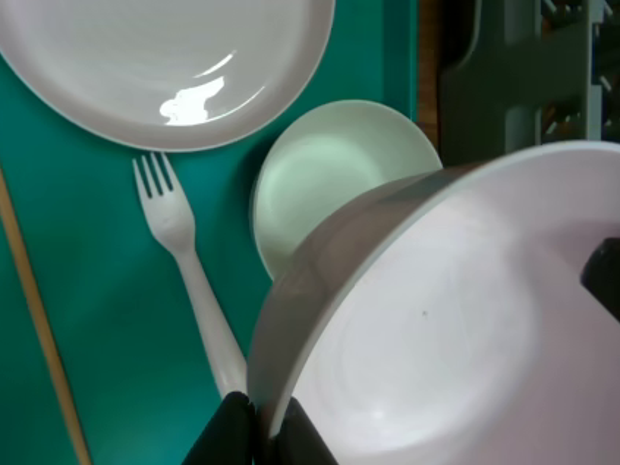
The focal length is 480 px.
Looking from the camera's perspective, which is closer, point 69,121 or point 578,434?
point 578,434

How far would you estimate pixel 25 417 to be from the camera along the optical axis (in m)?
0.243

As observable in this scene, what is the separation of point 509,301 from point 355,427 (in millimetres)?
58

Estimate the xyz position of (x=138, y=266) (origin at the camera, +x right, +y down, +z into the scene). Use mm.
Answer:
(-97, 19, 261)

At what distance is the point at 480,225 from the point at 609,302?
0.037 m

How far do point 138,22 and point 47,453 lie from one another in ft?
0.799

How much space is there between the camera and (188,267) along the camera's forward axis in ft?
0.872

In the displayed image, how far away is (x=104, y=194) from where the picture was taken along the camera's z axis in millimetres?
252

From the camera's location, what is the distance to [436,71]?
1.103 feet

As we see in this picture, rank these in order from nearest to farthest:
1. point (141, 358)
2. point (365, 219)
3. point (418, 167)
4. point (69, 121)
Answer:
point (365, 219) → point (69, 121) → point (141, 358) → point (418, 167)

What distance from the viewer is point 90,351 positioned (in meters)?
0.254

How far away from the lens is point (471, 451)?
5.71 inches

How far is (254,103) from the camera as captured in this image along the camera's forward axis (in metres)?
0.276

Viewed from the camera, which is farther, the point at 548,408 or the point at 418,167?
the point at 418,167

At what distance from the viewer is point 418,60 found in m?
0.329

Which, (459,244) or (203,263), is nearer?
(459,244)

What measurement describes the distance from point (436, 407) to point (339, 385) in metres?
0.035

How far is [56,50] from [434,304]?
8.81 inches

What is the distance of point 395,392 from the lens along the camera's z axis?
138 mm

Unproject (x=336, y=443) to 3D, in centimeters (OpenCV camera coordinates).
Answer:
(0.7, 5.9, 13.2)

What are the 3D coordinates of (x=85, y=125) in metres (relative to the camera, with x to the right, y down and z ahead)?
(-0.112, -0.054, 0.229)

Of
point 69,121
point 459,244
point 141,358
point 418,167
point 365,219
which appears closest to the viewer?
point 365,219

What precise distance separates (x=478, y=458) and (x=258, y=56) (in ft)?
0.754
